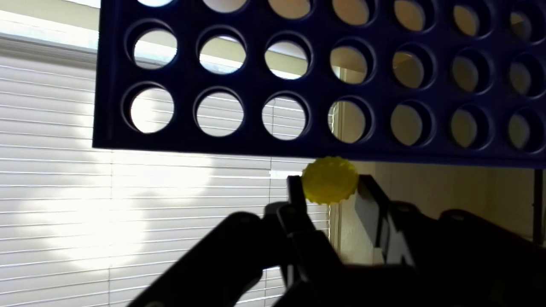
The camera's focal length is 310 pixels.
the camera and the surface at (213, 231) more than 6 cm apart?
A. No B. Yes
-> B. Yes
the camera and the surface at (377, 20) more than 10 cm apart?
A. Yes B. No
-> A. Yes
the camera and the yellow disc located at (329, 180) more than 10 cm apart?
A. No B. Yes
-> B. Yes
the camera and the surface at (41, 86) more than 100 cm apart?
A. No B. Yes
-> A. No
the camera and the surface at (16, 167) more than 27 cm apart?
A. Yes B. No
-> A. Yes
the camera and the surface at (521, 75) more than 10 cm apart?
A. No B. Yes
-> B. Yes
